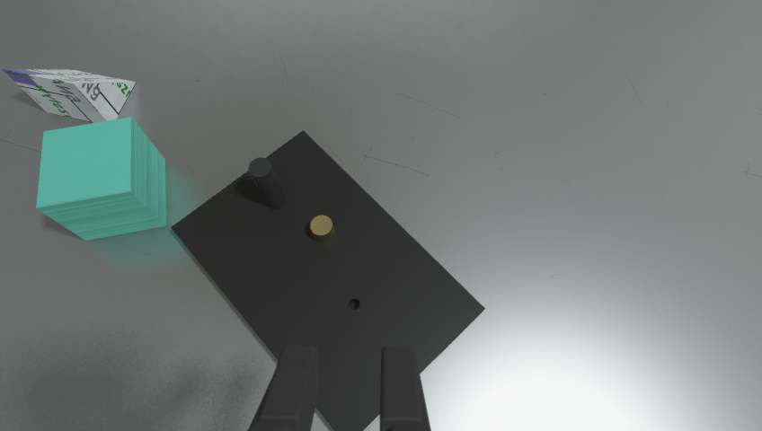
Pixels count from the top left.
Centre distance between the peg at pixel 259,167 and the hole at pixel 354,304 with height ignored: 0.100 meters
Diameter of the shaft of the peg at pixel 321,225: 0.016 meters
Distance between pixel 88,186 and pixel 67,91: 0.104 meters
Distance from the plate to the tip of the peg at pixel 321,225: 0.014 meters
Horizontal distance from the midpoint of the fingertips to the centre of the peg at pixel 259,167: 0.162 meters
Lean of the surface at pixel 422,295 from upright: 90 degrees
